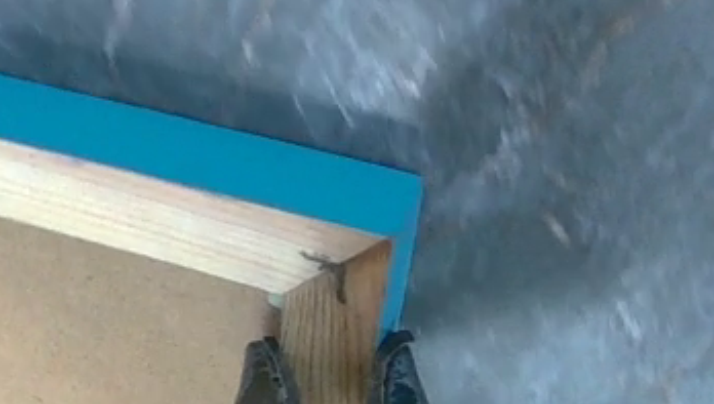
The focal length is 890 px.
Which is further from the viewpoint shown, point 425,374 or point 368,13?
point 425,374

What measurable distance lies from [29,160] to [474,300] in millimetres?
79

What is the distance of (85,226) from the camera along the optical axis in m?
0.158

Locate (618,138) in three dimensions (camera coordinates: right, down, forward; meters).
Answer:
(0.038, -0.009, 0.129)

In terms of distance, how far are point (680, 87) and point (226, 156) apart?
0.226 ft

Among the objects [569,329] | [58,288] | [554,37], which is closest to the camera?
[554,37]

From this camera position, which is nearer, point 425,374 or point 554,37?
point 554,37

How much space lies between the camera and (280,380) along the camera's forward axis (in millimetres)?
122

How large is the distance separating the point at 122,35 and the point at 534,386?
9.1 cm

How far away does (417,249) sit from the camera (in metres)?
0.147

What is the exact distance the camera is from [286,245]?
0.477 feet

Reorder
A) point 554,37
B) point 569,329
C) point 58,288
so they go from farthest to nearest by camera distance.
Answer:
1. point 58,288
2. point 569,329
3. point 554,37

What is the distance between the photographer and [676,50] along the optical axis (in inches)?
4.76

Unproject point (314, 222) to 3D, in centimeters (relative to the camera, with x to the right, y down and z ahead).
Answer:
(-0.7, 0.3, 13.8)

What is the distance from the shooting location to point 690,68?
4.79 inches

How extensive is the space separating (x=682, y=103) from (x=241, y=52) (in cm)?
6.5

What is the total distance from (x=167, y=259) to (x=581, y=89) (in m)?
0.077

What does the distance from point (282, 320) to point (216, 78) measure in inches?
1.75

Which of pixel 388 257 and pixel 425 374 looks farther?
pixel 425 374

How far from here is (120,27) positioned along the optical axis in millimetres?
143

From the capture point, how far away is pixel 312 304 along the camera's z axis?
148 mm

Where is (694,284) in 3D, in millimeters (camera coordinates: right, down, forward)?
(52, 13, 136)

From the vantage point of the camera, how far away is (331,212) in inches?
5.43
